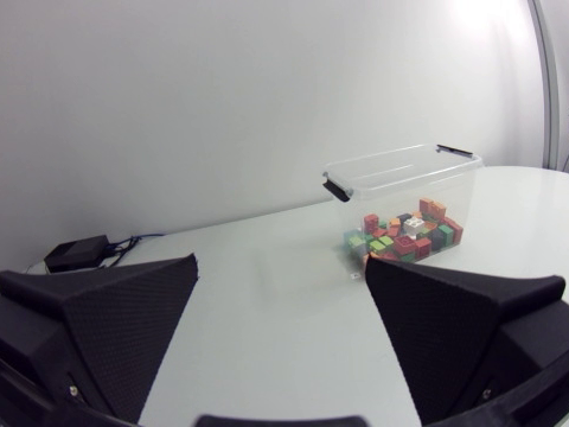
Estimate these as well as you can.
please estimate depth for the surface at 184,63 ~62.6cm.
What's the camera depth reading for the surface at 287,153? ~76.4cm.
Work out how far the surface at 247,161 is from the camera's viewpoint. ~75.9cm.
depth from camera for the surface at 82,16 ~49.1cm.
Find the depth of the surface at 117,195. ~74.0cm.
How far apart, point to point, are the surface at 117,195 and the surface at 247,161? ~43.5cm.
How far does the camera sit from the surface at 167,222? ~79.6cm.
